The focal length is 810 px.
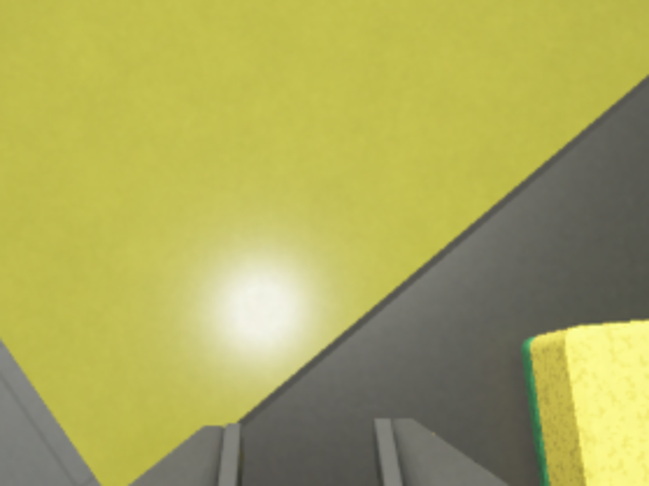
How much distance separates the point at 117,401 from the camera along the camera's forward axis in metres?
1.017

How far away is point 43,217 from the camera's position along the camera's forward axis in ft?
3.455

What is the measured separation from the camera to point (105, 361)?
40.35 inches

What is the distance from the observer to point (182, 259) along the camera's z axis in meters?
1.056

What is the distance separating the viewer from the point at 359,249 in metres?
1.076
